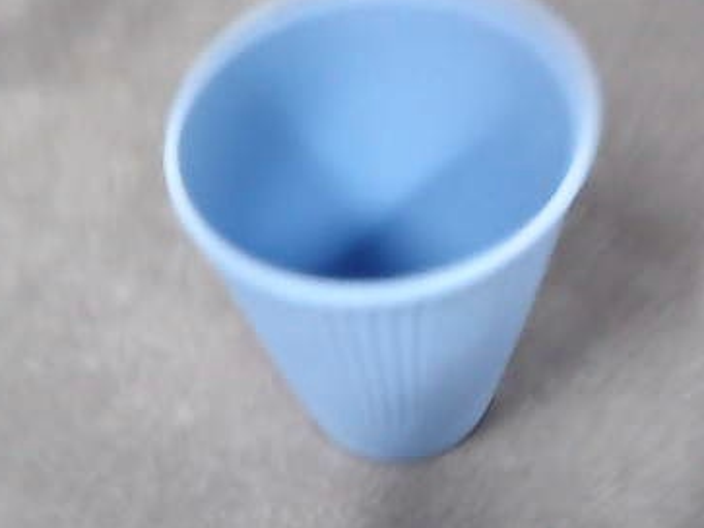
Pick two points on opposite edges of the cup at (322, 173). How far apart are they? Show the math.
True span ≈ 8.0 cm
Endpoints: (171, 109), (546, 268)
Span in the image = √((546 - 171)² + (268 - 109)²) = 407 px
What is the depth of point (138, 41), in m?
0.354
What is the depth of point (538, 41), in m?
0.170
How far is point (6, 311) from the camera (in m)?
0.303
